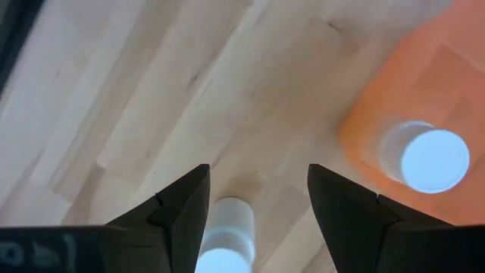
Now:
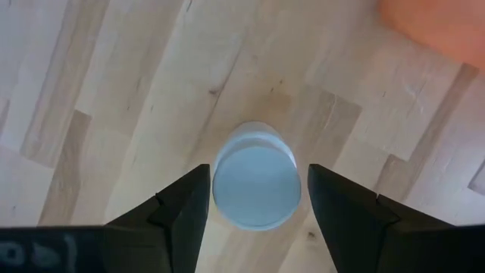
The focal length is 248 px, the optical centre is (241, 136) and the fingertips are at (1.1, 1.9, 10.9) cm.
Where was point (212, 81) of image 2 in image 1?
[208, 156]
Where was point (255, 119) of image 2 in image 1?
[235, 195]
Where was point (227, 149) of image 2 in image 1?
[212, 233]
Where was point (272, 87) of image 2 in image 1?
[250, 174]
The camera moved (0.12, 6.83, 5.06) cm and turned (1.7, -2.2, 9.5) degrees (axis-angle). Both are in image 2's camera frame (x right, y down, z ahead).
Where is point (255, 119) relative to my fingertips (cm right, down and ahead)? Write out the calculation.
Match in image 1: (235, 195)
Lens distortion: small
Corrected for the turn = (235, 195) rotated by (-1.7, 2.2, -9.5) degrees = (255, 202)
Parallax in y = 202 - 119 = 83 px
Pixels from centre = 202 - 136 = 66 px
Depth = (focal length * move down - pixels from centre * move ahead) / parallax = (248 * 6.83 - 66 * 5.06) / 83 = (1693.84 - 333.96) / 83 = 1359.88 / 83 = 16.4 cm
Right of the camera = (x - centre x) * depth / focal length = (255 - 241) * 16.4 / 248 = 0.9 cm
Down from the camera = (y - centre y) * depth / focal length = (119 - 136) * 16.4 / 248 = -1.1 cm
Offset = (right, down, depth) - fingertips = (0.9, -1.1, 16.4) - (1.1, 1.9, 10.9) = (-0.2, -3.0, 5.5) cm
Between the fingers? no
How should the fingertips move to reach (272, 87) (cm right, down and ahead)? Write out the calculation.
Match in image 1: (250, 174)
Lens distortion: small
Corrected for the turn = (250, 174) rotated by (-1.7, 2.2, -9.5) degrees = (266, 179)
Parallax in y = 179 - 87 = 92 px
Pixels from centre = 179 - 136 = 43 px
Depth = (focal length * move down - pixels from centre * move ahead) / parallax = (248 * 6.83 - 43 * 5.06) / 92 = (1693.84 - 217.58) / 92 = 1476.26 / 92 = 16.0 cm
Right of the camera = (x - centre x) * depth / focal length = (272 - 241) * 16.0 / 248 = 2.0 cm
Down from the camera = (y - centre y) * depth / focal length = (87 - 136) * 16.0 / 248 = -3.2 cm
Offset = (right, down, depth) - fingertips = (2.0, -3.2, 16.0) - (1.1, 1.9, 10.9) = (0.9, -5.1, 5.1) cm
Between the fingers? no
